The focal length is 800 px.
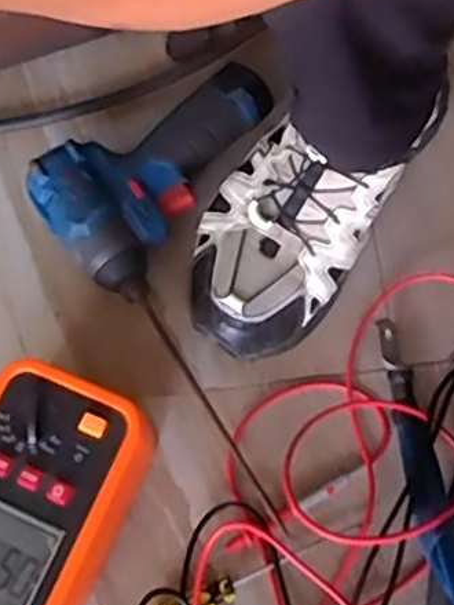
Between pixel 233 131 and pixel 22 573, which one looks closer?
pixel 22 573

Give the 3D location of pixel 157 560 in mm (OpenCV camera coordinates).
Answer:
(-42, 158, 532)

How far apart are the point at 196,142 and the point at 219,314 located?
140 millimetres

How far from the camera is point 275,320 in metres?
0.530

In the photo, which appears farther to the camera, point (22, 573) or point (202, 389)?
point (202, 389)

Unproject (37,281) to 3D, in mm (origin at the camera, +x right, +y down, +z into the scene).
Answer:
(-141, -17, 610)

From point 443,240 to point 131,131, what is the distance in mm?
265

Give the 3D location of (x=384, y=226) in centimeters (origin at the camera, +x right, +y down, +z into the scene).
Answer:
(11.6, -5.6, 57.7)

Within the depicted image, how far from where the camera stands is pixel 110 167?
57.8 centimetres

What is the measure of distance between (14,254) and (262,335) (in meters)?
0.213

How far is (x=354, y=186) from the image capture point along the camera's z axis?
0.509 metres

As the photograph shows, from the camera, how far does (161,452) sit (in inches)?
21.64

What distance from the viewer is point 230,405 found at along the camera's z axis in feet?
1.832

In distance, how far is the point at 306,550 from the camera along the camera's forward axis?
1.729 feet

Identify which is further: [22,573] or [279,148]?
[279,148]

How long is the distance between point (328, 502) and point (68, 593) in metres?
0.166

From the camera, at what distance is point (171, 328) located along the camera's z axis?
0.576 m

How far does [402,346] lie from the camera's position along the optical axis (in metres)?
0.563

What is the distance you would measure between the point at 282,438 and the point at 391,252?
0.151 meters

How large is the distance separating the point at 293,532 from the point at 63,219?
255 mm

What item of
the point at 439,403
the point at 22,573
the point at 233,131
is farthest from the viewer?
the point at 233,131

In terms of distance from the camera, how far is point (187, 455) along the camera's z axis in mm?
547

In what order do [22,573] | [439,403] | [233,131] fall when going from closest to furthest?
[22,573], [439,403], [233,131]
